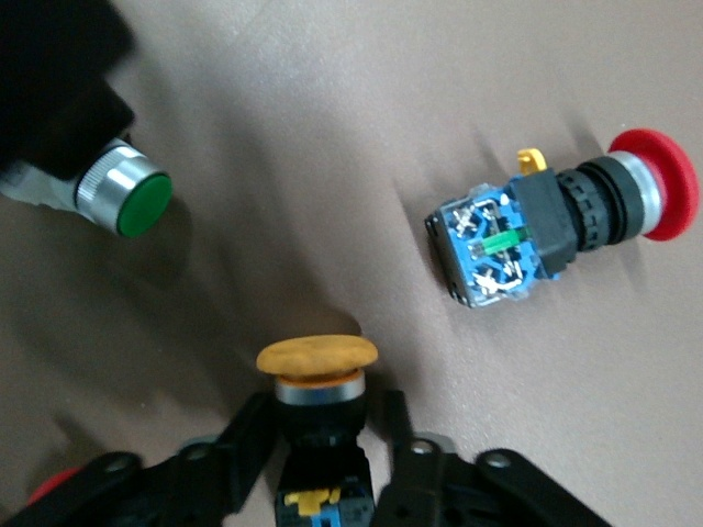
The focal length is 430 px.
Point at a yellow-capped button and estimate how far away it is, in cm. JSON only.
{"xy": [316, 358], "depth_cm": 12.3}
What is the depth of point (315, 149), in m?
0.158
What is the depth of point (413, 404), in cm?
15.7
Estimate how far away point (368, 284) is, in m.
0.157
